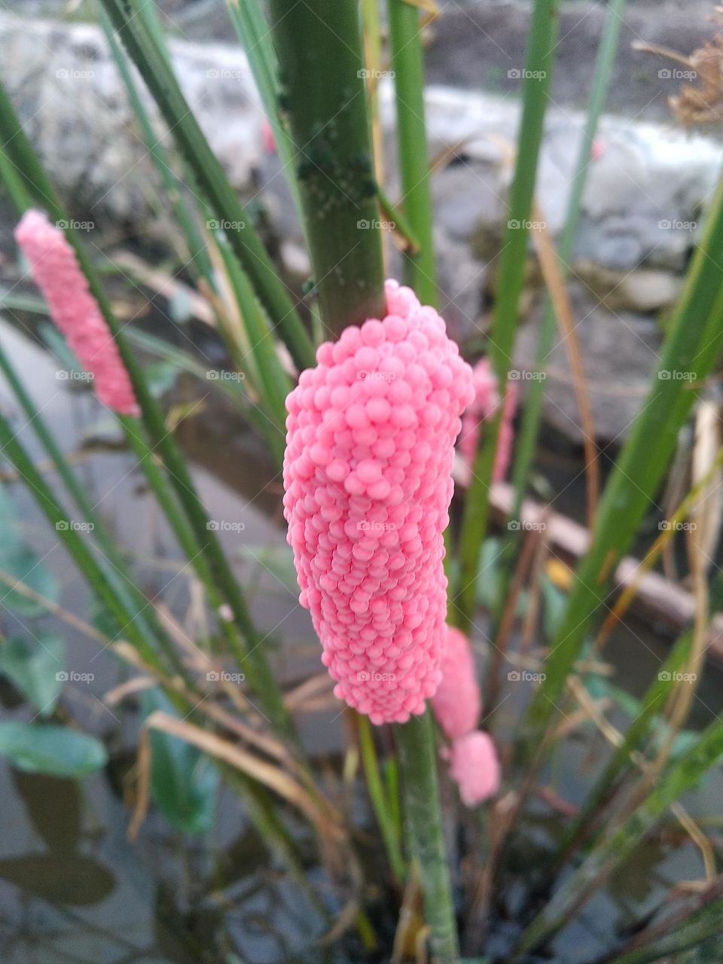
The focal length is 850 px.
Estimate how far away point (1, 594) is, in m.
0.244
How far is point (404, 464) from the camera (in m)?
0.102
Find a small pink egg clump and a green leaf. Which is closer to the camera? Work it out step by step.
Small pink egg clump: pixel (376, 501), depth ≈ 10.3 cm
Green leaf: pixel (179, 774), depth ≈ 22.8 cm
Compare the depths: 10.3 < 22.8
Closer: small pink egg clump
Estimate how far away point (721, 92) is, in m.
0.140
